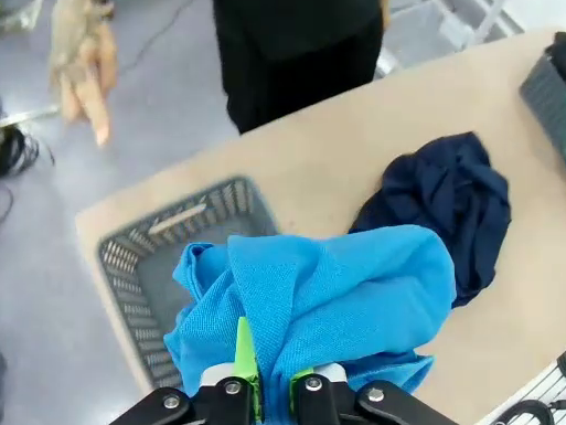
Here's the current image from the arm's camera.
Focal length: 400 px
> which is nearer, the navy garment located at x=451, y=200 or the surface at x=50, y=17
navy garment located at x=451, y=200
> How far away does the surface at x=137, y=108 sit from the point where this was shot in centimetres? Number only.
163.5
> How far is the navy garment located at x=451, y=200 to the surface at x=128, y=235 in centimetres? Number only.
44.0
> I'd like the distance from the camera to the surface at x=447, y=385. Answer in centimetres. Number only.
53.5
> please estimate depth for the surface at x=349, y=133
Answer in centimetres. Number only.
65.2
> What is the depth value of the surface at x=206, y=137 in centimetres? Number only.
158.6
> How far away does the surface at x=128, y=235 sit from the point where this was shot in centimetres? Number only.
48.3
